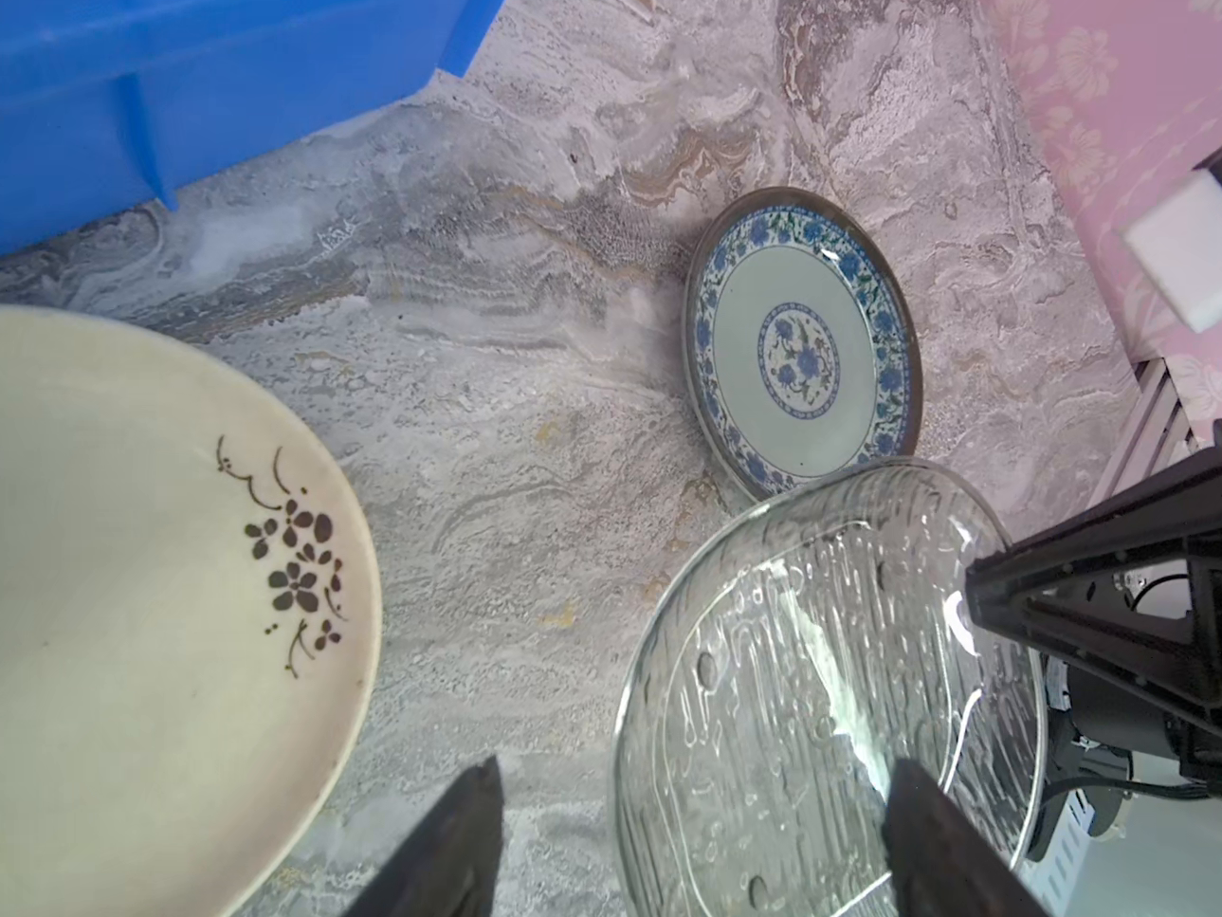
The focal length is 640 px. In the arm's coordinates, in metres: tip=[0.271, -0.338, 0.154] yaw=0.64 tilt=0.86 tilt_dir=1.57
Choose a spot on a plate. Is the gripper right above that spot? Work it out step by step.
Plate: at (85, 577)
Spot straight below the gripper: (450, 666)
Error right in the image ~ -0.092 m
Error up in the image ~ 0.029 m
Image right, in the arm's axes = (cos(yaw), sin(yaw)) = (cos(0.64), sin(0.64)) = (0.802, 0.597)
Image up, in the arm's axes = (-sin(yaw), cos(yaw)) = (-0.597, 0.802)
Move = error right * image right + error up * image up = -0.092 * (0.802, 0.597) + 0.029 * (-0.597, 0.802) = (-0.091, -0.032) m
Goal = tip + move = (0.271, -0.338) + (-0.091, -0.032) = (0.180, -0.370) m
Distance to move = sqrt((-0.091)**2 + (-0.032)**2) = 0.096 m
Lined up (within 0.02 m)? 0.096 >= 0.02, so no
